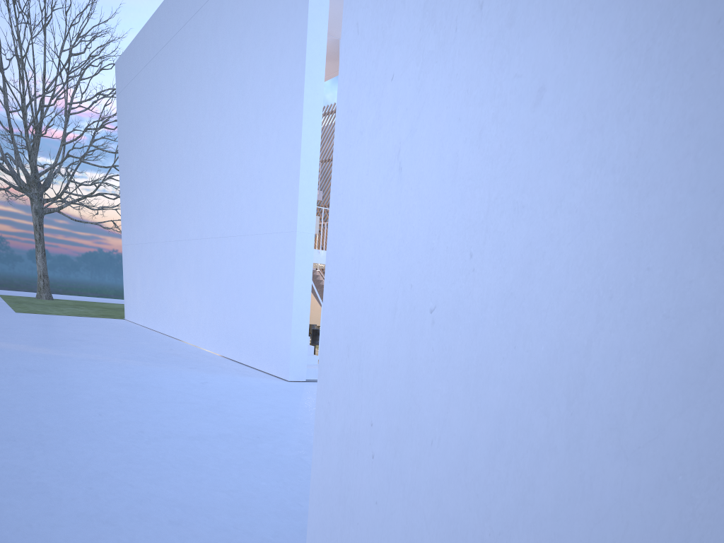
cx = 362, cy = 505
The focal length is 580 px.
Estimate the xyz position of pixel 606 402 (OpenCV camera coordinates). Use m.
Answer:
(0.30, -0.13, 0.72)

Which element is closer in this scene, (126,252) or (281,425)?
(281,425)

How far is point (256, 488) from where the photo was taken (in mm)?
2654

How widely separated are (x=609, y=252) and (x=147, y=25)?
429 inches

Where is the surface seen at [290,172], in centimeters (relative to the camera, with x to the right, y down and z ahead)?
(-67, -309, 540)

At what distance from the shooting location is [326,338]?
1.27 metres

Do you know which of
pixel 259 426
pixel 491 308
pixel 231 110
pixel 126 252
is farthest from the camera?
pixel 126 252

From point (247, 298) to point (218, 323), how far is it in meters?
1.00

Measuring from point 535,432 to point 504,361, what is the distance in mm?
118

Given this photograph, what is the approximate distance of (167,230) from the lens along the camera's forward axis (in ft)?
28.8

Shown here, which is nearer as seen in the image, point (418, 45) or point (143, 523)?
point (418, 45)

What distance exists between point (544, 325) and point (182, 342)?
8.59 meters

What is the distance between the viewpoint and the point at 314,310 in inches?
432

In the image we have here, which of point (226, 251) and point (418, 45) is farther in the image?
point (226, 251)

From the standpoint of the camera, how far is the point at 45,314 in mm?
11097

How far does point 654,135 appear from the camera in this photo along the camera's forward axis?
2.08 ft

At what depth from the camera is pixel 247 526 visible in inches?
87.8

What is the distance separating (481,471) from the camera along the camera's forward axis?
91 centimetres

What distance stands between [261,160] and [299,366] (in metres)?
2.11

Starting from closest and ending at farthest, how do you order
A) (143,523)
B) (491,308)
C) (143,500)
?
1. (491,308)
2. (143,523)
3. (143,500)

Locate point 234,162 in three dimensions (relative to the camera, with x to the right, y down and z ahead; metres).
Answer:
(-1.41, -3.80, 6.43)

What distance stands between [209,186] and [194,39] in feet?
5.76

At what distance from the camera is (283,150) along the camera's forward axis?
17.9 feet
